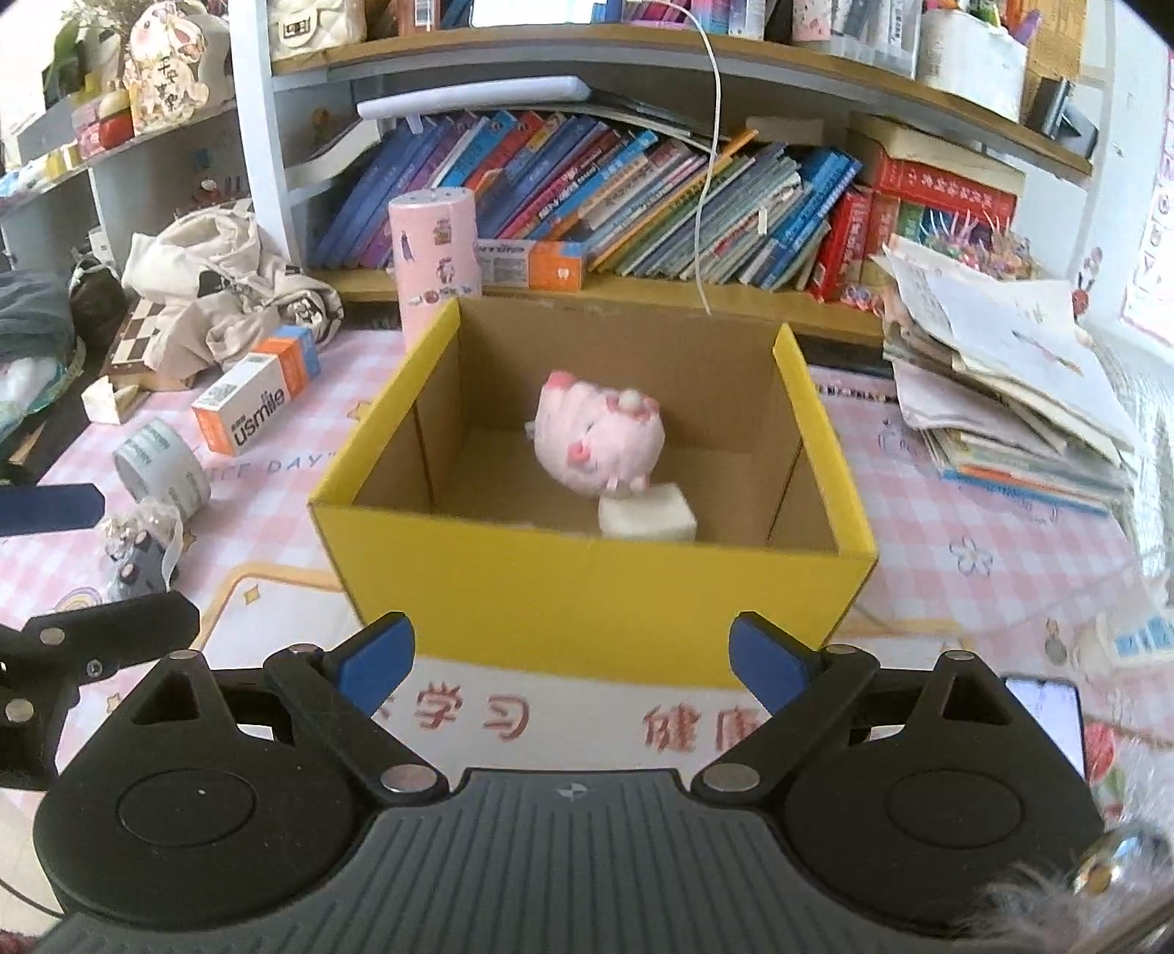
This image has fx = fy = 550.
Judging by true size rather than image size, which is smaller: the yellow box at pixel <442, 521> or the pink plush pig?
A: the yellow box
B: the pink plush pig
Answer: B
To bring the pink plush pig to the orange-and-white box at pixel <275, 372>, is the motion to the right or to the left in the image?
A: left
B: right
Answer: A
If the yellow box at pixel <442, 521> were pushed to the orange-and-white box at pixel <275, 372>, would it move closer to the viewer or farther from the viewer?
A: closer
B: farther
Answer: B
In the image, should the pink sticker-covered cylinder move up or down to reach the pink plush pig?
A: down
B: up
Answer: A
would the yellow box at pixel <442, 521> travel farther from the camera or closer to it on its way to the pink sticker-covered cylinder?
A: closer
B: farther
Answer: B
